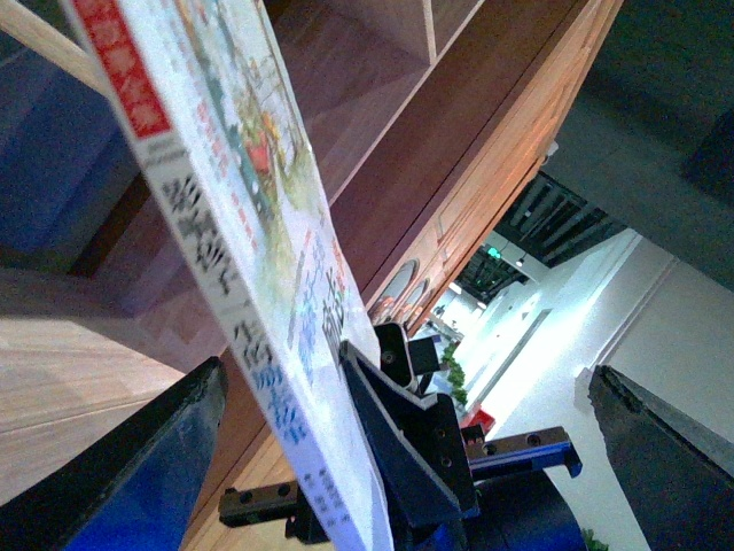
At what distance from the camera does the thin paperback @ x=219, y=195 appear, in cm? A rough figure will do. 9cm.
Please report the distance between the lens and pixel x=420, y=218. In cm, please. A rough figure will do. 91cm.
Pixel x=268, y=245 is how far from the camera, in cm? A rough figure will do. 11cm.
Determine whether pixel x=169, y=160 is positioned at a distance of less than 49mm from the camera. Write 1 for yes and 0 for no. 0
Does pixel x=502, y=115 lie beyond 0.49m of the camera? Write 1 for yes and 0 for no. 1
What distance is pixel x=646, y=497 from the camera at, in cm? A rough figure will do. 8cm.
